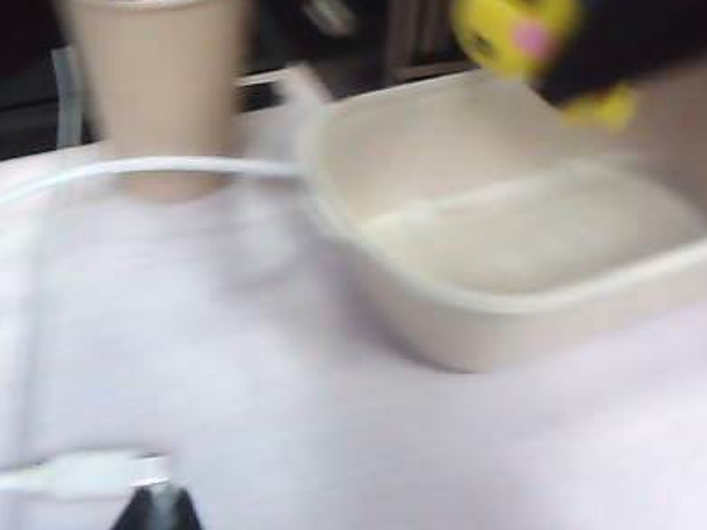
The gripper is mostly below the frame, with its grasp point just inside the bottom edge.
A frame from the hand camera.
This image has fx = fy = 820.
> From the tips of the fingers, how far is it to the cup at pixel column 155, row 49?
20.4 cm.
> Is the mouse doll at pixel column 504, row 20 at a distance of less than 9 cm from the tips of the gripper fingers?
No.
